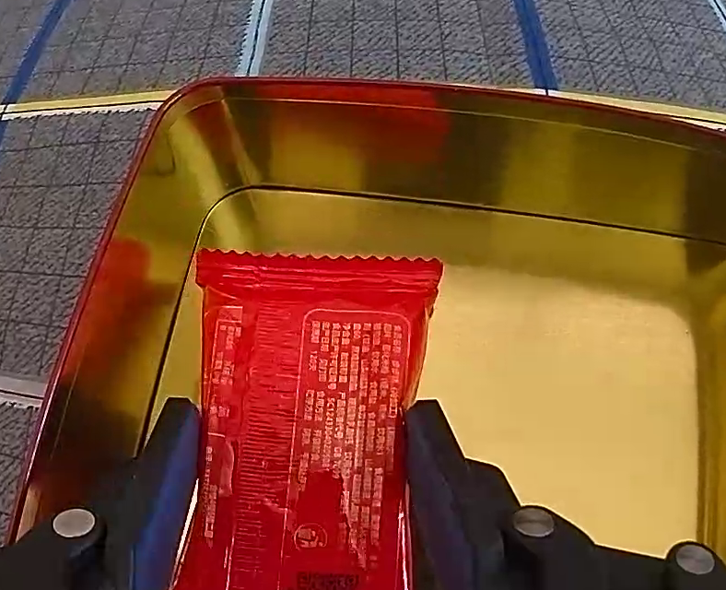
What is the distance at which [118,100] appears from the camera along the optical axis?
18.8 centimetres

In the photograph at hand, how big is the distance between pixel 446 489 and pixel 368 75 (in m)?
0.146

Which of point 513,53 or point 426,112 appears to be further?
point 513,53

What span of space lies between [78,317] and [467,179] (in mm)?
99

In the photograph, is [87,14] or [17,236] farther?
[87,14]

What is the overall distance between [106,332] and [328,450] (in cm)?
5.4

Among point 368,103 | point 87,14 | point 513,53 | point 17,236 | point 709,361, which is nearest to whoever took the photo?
point 368,103

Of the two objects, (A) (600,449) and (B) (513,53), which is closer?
(A) (600,449)

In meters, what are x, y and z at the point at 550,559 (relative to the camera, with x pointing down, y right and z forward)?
(0.036, 0.026, 0.069)

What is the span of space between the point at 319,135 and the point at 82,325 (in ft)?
0.230

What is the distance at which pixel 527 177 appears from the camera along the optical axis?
0.139 m

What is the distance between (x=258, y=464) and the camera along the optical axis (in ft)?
0.390

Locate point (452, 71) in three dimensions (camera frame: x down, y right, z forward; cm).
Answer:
(-7.7, 3.3, 18.5)

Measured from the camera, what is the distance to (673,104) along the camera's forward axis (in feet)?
0.584

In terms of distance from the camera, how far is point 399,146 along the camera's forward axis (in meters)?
0.134

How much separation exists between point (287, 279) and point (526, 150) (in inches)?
2.61

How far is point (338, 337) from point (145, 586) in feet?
0.249

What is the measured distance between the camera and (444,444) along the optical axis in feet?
0.327

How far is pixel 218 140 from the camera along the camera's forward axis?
13.2cm

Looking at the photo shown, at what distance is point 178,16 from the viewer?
8.09 inches

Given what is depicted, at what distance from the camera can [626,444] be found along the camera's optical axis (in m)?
0.136

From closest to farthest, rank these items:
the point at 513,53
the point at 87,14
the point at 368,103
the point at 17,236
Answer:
the point at 368,103 < the point at 17,236 < the point at 513,53 < the point at 87,14

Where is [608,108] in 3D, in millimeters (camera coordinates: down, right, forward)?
(-41, 56, 114)
